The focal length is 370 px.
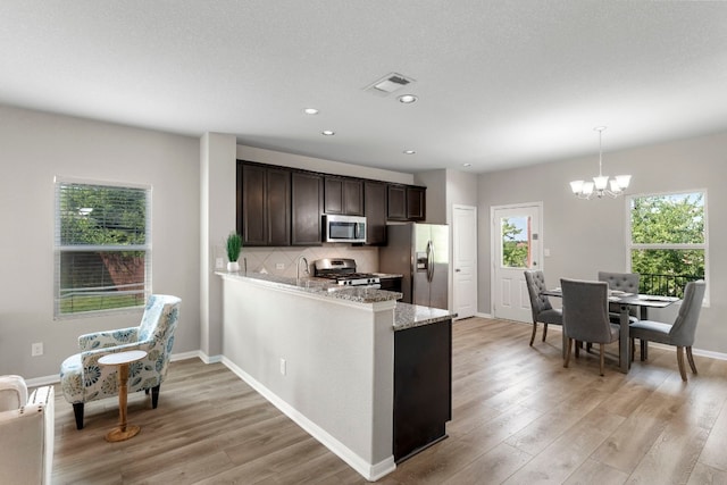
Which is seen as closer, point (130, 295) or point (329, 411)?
point (329, 411)

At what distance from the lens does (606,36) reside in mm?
2275

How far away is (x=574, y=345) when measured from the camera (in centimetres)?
483

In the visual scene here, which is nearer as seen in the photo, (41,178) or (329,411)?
(329,411)

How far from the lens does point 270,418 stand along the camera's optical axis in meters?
2.86

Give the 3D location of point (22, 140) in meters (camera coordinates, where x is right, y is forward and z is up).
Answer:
(-3.22, 3.47, 0.96)

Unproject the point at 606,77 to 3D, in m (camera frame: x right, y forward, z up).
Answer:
(1.86, 2.83, 1.26)

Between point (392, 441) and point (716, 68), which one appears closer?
point (392, 441)

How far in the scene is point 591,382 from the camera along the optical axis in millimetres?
3621

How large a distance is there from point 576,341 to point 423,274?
224 cm

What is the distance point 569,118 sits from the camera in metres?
3.77

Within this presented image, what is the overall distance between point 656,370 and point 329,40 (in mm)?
4573

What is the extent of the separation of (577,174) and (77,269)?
6576mm

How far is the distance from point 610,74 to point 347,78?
78.4 inches

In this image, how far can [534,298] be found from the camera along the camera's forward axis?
484 centimetres

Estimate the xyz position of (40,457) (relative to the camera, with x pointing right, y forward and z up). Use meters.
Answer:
(-1.24, 1.41, -0.82)

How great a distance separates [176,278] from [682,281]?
6260 millimetres

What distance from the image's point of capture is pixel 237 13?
206 cm

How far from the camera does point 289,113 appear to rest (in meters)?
3.63

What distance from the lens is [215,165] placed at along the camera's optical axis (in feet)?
13.9

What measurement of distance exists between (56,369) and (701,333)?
7247mm

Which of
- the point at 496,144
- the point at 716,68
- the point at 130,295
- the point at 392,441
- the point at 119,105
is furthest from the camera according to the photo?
the point at 496,144

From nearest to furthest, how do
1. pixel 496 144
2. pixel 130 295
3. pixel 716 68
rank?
pixel 716 68 < pixel 130 295 < pixel 496 144
